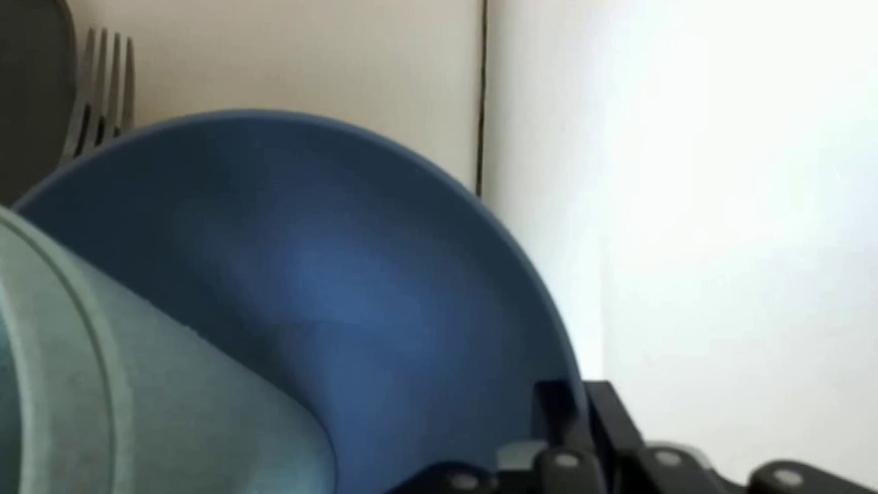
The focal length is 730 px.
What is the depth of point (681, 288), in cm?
45.2
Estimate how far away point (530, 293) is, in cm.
17.3
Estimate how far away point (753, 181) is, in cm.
44.9
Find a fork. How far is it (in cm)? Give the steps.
Pixel: (101, 116)
Opposite edges: (75, 94), (133, 105)
Size in pixels = sqrt((133 - 75)^2 + (105 - 94)^2) = 59 px
Physical size ≈ 2.2 cm
Depth = focal length * physical size / size in pixels = 730 * 2.2 / 59 = 27.2 cm
